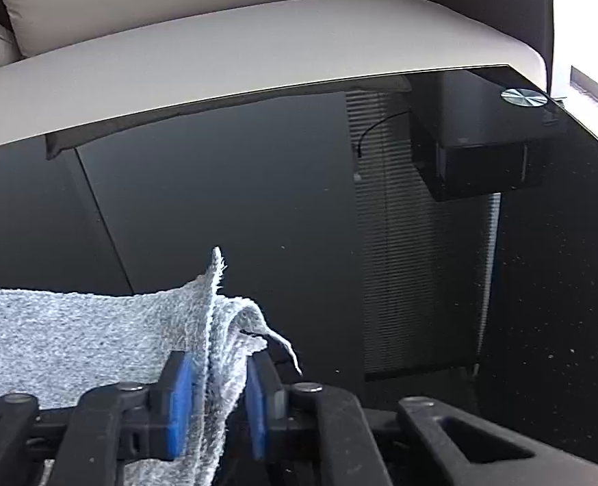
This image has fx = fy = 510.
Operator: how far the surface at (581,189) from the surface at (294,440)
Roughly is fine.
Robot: 27 cm
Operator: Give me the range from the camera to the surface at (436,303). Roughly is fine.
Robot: The depth is 22 cm.
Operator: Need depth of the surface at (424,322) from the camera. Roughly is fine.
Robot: Maybe 22 cm.
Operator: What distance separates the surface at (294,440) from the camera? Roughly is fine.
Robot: The camera is 9 cm from the surface at (294,440).
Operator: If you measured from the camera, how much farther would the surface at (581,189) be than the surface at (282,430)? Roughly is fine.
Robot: 19 cm farther.
